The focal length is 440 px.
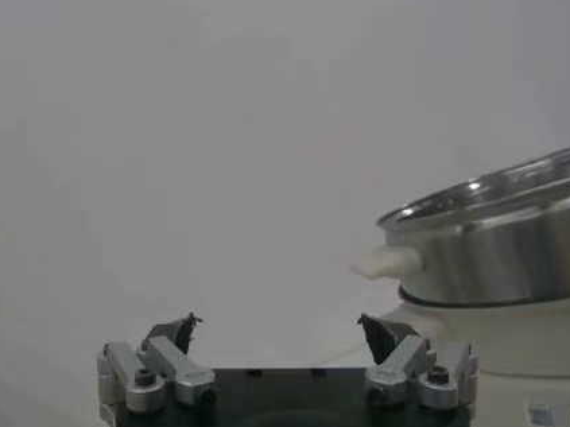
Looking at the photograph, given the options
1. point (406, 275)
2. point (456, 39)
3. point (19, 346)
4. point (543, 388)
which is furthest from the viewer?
point (456, 39)

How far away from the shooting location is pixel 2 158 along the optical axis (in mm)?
613

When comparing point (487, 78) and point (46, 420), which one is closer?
point (46, 420)

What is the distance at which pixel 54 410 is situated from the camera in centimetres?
63.6

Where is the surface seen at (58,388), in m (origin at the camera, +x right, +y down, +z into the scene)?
(-0.341, 0.263, 0.636)

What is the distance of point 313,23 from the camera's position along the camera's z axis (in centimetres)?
71.5

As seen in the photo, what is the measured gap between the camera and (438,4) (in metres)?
0.767

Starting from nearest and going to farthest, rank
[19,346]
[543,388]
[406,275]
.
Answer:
[543,388] < [406,275] < [19,346]

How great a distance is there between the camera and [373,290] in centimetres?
74.9

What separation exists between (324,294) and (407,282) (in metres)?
0.369

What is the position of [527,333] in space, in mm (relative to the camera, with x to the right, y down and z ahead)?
(155, 77, 292)

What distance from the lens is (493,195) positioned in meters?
0.484

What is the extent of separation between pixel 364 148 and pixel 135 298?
1.430ft

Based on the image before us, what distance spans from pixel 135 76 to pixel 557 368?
0.617 m

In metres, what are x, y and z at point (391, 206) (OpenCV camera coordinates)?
(0.176, -0.011, 0.754)

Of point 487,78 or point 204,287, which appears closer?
point 204,287

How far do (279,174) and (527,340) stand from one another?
18.47 inches

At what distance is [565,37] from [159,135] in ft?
2.375

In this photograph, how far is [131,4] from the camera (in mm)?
645

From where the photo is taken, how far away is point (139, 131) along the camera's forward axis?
0.655 m

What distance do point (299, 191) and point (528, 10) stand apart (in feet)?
1.697

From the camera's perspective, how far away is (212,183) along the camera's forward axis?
68.3 centimetres

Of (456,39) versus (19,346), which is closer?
(19,346)
